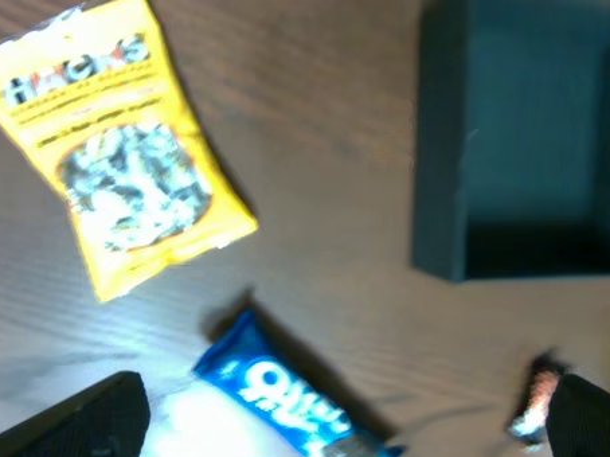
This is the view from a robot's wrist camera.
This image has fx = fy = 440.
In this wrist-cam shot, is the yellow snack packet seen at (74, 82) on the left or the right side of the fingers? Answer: For the yellow snack packet seen at (74, 82), it's left.
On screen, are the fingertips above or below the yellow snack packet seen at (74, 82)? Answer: The fingertips appear below the yellow snack packet seen at (74, 82) in the picture.
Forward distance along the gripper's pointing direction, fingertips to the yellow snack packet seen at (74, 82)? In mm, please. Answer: 208 millimeters ahead.
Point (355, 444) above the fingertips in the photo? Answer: No.
